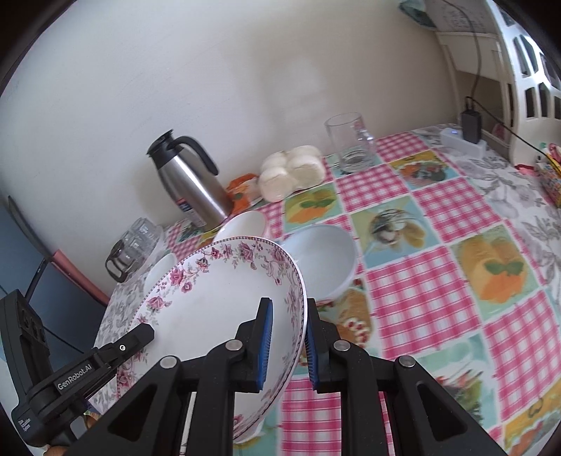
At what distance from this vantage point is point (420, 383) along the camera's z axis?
0.167ft

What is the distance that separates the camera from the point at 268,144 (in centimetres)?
54.7

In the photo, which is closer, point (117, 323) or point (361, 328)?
point (361, 328)

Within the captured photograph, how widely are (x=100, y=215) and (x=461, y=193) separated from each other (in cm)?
122.5

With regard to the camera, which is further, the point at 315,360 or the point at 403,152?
the point at 403,152

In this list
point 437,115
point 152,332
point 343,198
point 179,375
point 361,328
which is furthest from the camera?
point 437,115

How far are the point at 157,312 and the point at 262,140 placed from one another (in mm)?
508

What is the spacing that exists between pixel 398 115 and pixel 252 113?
15.70 inches

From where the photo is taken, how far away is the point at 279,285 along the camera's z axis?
159 mm

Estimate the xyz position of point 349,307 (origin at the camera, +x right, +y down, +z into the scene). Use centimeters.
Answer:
(8.0, 7.4, 25.0)

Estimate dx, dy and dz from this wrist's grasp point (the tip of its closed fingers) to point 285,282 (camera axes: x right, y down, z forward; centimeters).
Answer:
(0.0, -1.1, 2.4)

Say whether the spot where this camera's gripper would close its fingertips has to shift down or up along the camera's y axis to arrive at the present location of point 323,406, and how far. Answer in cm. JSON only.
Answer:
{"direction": "down", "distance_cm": 13.3}

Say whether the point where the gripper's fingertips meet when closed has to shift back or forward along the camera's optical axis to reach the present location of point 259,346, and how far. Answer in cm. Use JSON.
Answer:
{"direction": "back", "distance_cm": 4.9}

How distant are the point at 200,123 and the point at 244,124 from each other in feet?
0.417

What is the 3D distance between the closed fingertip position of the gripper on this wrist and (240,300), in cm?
6.1

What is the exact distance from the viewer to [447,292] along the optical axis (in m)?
0.195

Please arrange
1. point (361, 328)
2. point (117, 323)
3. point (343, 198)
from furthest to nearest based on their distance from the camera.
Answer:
point (117, 323) → point (343, 198) → point (361, 328)

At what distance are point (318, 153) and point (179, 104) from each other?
1.343 ft

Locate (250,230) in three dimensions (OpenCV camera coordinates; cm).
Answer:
(-6.2, -3.0, 39.2)

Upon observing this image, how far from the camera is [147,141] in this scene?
0.513 m

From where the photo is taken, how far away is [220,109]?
0.469 metres

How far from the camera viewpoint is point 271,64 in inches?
15.21

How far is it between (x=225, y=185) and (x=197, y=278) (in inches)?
19.20

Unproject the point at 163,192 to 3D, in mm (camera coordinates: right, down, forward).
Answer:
(-421, -192, 648)

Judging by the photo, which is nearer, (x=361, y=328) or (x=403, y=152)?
(x=361, y=328)

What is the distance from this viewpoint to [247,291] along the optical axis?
0.587 feet

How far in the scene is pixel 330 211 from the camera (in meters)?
0.374
